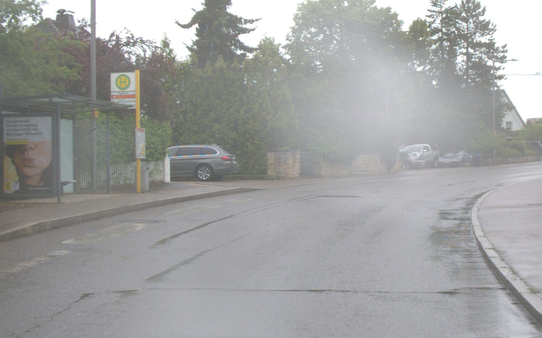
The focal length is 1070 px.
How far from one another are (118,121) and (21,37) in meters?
8.37

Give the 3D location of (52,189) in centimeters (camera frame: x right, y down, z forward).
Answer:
(-493, 45, 2415)

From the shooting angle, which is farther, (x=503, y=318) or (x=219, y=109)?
(x=219, y=109)

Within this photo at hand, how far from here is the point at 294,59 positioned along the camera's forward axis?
55.4 metres

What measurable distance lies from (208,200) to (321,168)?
77.0 feet

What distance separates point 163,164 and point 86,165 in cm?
572

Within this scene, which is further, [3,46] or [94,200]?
[94,200]

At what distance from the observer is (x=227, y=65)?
48601 millimetres

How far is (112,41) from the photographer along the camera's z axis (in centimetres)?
3371

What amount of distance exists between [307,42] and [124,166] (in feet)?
83.3

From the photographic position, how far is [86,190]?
28.8m

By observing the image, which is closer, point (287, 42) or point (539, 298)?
point (539, 298)

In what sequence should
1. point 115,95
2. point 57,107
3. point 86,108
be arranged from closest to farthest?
point 57,107
point 86,108
point 115,95

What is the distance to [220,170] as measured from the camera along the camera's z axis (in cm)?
4194

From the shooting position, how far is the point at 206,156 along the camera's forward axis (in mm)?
42039

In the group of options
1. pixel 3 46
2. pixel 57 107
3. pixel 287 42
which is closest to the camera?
pixel 3 46

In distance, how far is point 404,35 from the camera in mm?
53678

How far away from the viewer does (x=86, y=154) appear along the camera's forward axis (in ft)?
95.6

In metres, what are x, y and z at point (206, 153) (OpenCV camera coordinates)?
(-2.54, -0.60, 42.12)

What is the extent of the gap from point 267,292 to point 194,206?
1392 cm

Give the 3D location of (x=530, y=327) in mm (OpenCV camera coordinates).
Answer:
(2280, 1384, 9398)

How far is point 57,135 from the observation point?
24.1 metres

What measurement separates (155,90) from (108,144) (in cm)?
444
